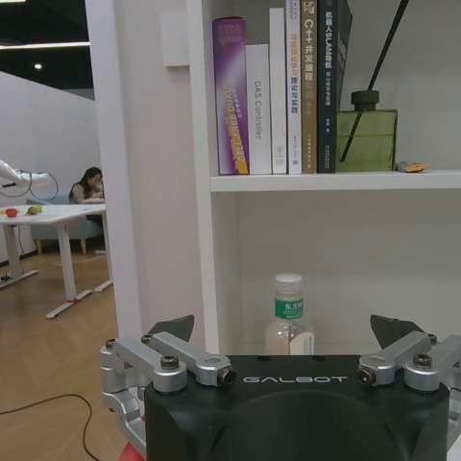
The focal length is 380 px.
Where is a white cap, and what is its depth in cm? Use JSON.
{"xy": [288, 283], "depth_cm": 51.7}
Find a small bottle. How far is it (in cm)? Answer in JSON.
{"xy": [288, 335], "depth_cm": 52.0}
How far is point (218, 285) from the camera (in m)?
0.517
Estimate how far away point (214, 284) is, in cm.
49.6
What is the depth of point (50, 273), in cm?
394.3
